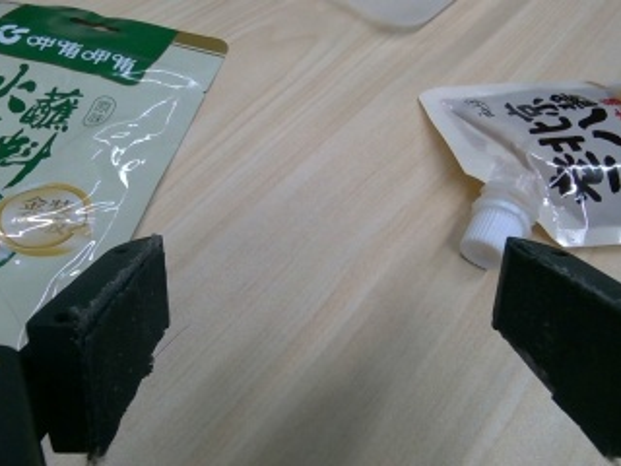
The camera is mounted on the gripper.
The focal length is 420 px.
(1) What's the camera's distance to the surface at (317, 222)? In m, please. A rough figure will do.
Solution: 0.16 meters
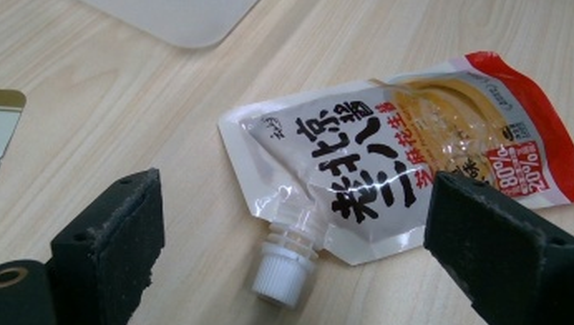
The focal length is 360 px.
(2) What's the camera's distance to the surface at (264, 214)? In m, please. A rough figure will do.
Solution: 0.14 meters
